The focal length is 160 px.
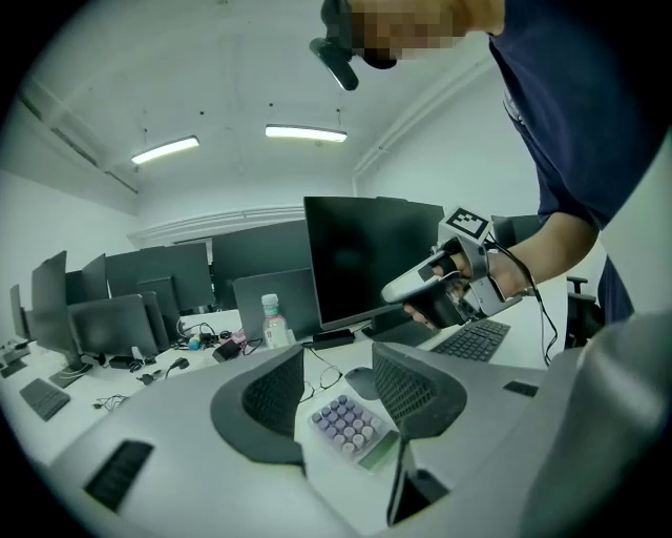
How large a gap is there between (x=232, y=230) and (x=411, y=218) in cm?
348.2

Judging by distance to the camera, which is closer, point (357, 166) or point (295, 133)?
point (295, 133)

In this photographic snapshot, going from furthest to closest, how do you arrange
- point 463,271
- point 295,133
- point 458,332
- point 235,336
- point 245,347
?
point 295,133
point 235,336
point 245,347
point 458,332
point 463,271

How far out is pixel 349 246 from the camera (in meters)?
0.386

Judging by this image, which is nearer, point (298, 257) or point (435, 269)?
point (435, 269)

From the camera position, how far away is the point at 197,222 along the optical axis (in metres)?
2.308

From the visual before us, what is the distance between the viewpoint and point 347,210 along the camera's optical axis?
0.388 meters

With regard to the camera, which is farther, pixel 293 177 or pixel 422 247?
pixel 293 177

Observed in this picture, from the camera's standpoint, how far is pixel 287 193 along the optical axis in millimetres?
3092

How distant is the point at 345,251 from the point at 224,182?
3636 millimetres

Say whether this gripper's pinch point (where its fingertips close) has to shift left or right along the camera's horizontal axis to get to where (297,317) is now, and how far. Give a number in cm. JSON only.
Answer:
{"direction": "left", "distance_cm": 14.0}

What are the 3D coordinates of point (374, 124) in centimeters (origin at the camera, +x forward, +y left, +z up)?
(225.0, -67.3, 259.6)

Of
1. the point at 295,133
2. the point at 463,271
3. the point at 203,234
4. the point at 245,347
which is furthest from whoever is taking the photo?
the point at 203,234

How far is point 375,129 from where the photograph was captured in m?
2.377

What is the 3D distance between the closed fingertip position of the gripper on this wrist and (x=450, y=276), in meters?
0.165

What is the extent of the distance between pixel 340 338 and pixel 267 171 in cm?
360.4

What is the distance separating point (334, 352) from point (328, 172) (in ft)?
12.385

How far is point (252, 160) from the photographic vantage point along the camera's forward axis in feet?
8.867

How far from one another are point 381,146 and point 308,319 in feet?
9.928

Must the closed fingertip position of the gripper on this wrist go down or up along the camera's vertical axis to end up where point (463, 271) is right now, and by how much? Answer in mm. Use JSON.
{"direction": "up", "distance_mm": 48}

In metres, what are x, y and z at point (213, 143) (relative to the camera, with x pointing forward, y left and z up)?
(1.911, 2.148, 2.172)

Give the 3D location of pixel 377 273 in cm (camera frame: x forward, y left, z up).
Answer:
(41.0, -10.7, -1.5)

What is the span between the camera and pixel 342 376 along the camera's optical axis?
12.97 inches

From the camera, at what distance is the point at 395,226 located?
437mm

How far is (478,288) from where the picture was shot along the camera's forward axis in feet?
0.517

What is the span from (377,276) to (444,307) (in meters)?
0.224

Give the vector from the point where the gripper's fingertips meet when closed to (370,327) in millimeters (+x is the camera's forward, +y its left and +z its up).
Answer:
(446, -113, -165)
